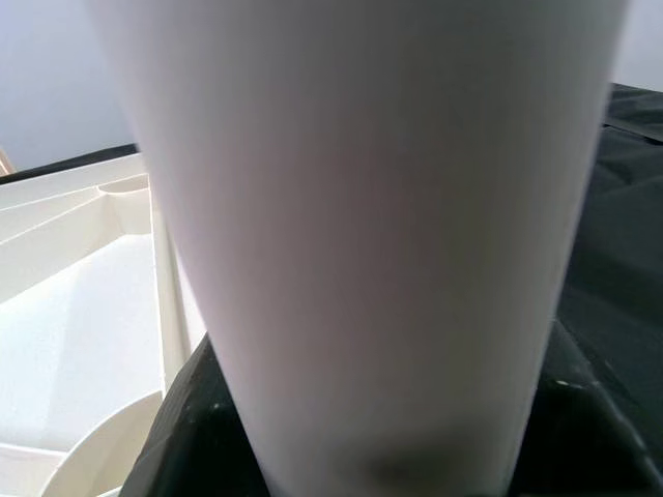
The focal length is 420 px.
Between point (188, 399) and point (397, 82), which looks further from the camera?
point (188, 399)

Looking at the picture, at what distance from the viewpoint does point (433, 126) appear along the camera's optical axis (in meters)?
0.043

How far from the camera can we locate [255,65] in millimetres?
42

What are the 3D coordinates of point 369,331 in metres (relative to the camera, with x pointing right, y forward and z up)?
(0.005, 0.053, -0.011)

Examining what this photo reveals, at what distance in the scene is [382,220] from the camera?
4.7 cm

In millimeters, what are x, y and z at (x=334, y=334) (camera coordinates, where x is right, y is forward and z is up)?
(0, 53, -12)

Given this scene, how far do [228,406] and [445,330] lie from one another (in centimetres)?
3.3

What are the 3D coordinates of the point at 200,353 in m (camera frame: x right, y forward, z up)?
(-0.022, 0.069, -0.018)

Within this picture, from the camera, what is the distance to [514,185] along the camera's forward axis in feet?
0.158

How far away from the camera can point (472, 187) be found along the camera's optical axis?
0.046 meters

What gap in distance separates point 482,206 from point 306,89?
0.023 metres

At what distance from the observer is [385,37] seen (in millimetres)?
40

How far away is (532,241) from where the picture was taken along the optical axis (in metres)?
0.053

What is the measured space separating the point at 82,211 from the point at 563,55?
31.0 centimetres

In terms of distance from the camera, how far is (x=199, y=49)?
42 millimetres

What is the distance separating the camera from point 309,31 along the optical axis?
3.9cm

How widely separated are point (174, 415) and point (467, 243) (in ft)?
0.156

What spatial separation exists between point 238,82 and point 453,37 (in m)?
0.022
